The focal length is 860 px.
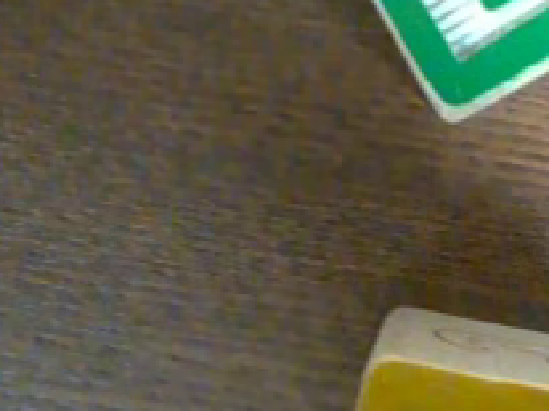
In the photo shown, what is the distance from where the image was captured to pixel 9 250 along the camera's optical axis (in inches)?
4.76

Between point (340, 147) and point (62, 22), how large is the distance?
40 millimetres

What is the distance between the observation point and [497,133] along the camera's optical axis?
0.108 metres

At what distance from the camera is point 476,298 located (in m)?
0.109

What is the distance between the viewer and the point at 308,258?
11.3cm

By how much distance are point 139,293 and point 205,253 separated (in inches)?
0.40

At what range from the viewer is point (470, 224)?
0.109 meters

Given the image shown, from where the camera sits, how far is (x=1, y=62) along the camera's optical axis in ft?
0.394

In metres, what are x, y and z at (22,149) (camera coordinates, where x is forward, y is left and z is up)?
(0.120, 0.032, 0.008)

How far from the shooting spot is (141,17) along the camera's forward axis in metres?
0.116

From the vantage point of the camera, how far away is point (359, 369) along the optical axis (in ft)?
0.368

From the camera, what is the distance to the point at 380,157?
0.111 m

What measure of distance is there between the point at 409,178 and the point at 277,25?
0.087ft

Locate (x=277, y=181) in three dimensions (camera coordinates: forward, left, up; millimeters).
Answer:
(113, -1, 3)

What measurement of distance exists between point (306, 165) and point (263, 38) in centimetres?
1.7

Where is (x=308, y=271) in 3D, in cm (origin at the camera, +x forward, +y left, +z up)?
(11.3, -0.5, -0.9)

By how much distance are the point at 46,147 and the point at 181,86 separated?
0.065 feet
